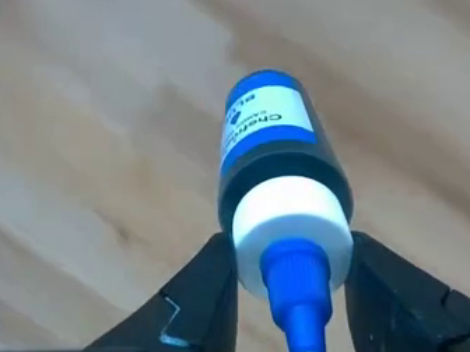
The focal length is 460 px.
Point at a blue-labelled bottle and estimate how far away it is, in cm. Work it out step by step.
Pixel: (284, 194)
Edge pixels: (220, 219), (349, 219)
Span in pixels = 349 - 220 = 129 px
Real span ≈ 2.9 cm
Distance = focal length * real span / span in pixels = 460 * 2.9 / 129 = 10.3 cm
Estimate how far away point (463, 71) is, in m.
0.243
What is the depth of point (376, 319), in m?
0.083
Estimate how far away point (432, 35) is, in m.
0.241
